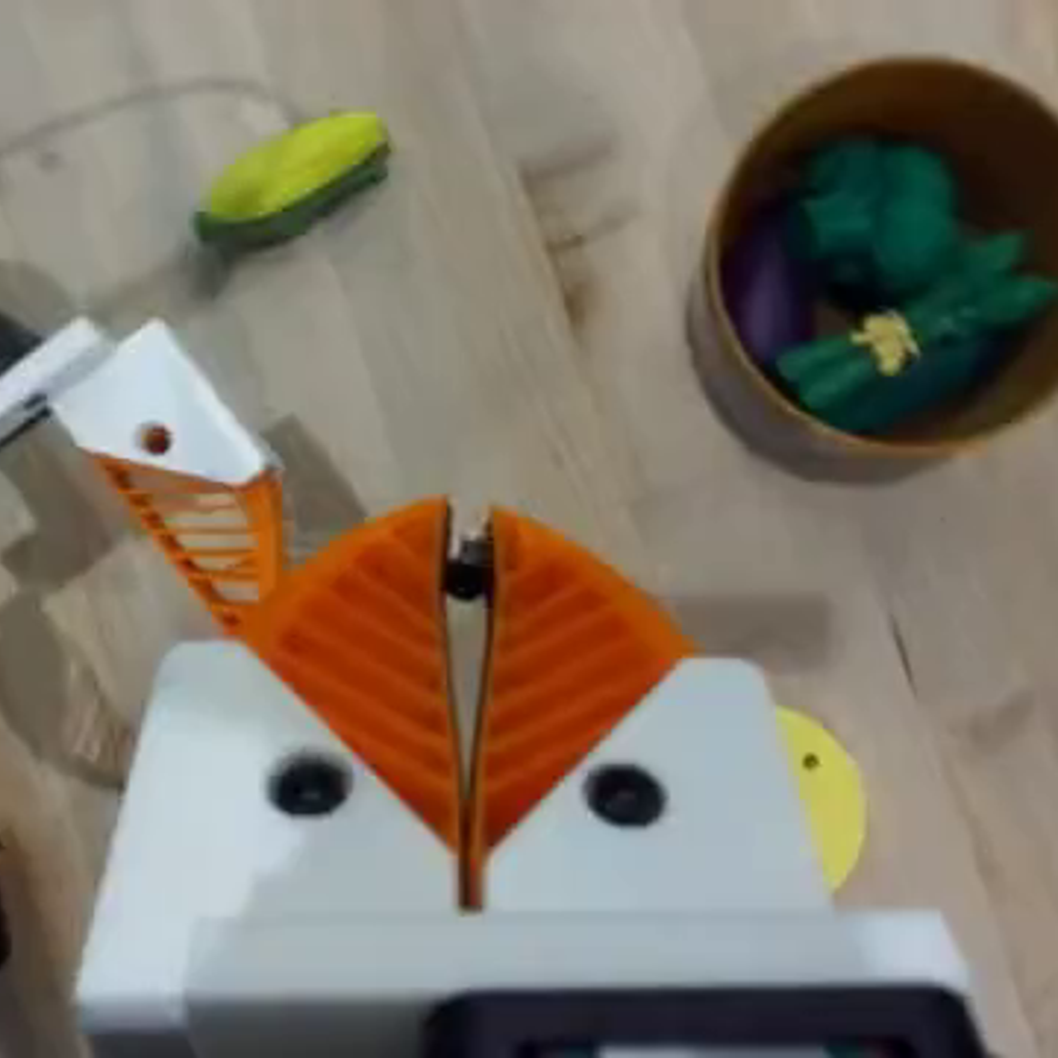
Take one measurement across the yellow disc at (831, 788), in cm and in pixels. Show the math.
Real size ≈ 6.2 cm
Opposite edges: (810, 719), (854, 865)
Apparent size = √((854 − 810)² + (865 − 719)²) = 152 px
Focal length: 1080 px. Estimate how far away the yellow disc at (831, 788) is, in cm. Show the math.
Distance = focal length × real size / apparent size = 1080 × 6.2 / 152 = 44.1 cm
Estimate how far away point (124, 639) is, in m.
0.480
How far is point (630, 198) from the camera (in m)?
0.481
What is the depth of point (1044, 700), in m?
0.457
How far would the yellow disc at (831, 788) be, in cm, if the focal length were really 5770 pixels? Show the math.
Distance = focal length × real size / apparent size = 5770 × 6.2 / 152 = 235.4 cm
